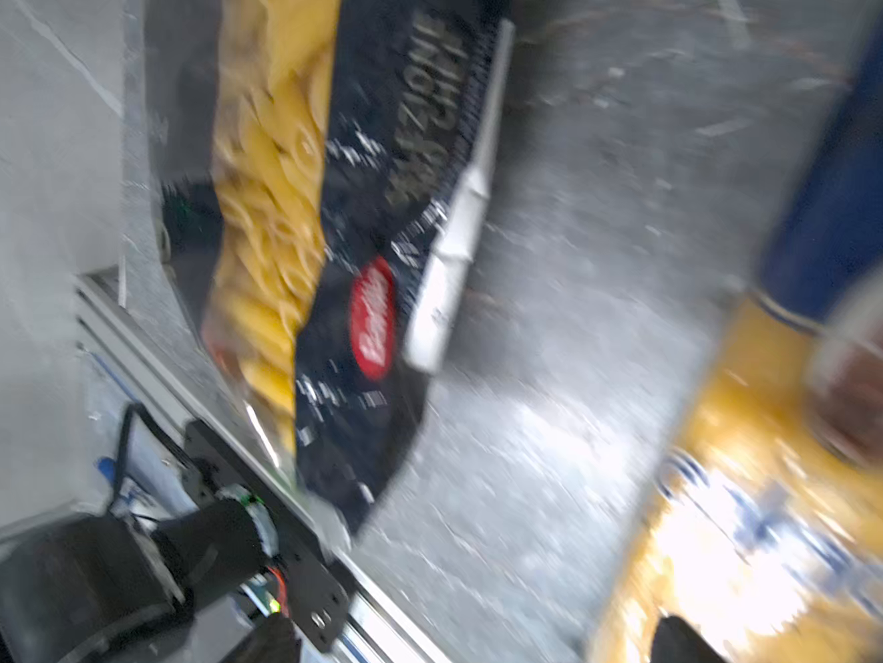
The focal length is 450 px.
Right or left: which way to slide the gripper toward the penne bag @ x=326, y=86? left
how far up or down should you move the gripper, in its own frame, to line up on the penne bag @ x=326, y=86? up: 9.9 cm
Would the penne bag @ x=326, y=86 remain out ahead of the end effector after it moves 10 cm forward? no
